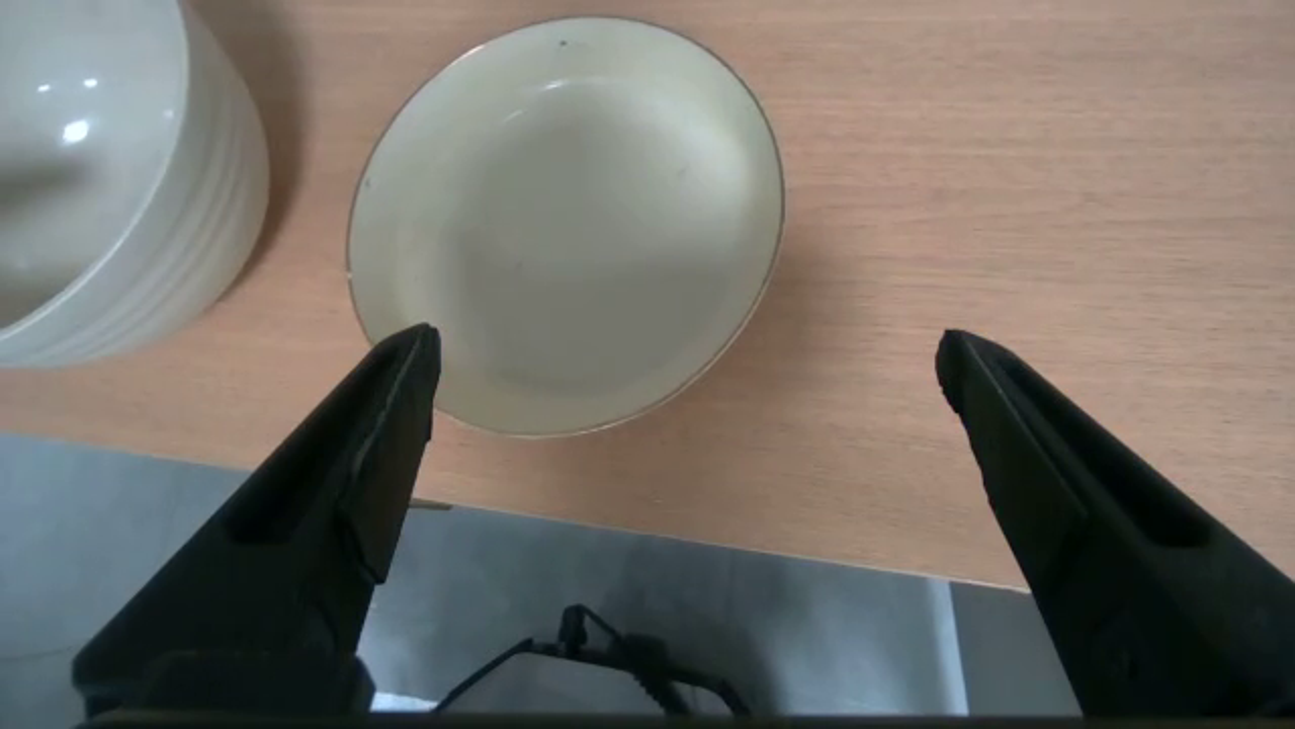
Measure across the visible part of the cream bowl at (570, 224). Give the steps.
Physical span ≈ 13.9 cm
Edge pixels: (429, 82), (708, 362)
Span in pixels = √((708 − 429)² + (362 − 82)²) = 395 px
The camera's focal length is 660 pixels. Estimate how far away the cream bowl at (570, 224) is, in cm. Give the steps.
Depth = focal length × physical span ÷ span in pixels = 660 × 13.9 ÷ 395 = 23.2 cm
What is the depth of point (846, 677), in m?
0.86
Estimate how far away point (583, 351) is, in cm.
23.1
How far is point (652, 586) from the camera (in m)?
0.95
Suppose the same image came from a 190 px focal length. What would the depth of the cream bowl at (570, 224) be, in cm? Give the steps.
Depth = focal length × physical span ÷ span in pixels = 190 × 13.9 ÷ 395 = 6.7 cm
